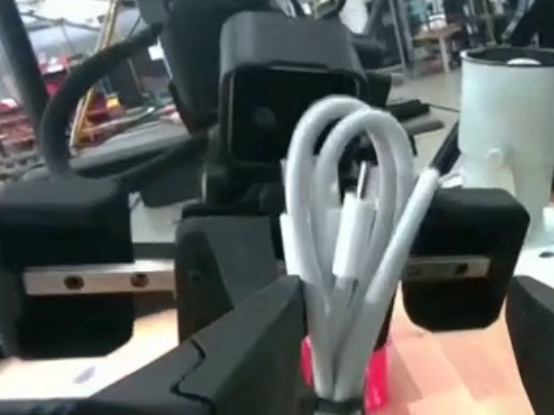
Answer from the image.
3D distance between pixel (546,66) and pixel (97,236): 40 centimeters
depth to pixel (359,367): 11 centimeters
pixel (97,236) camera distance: 17 centimeters
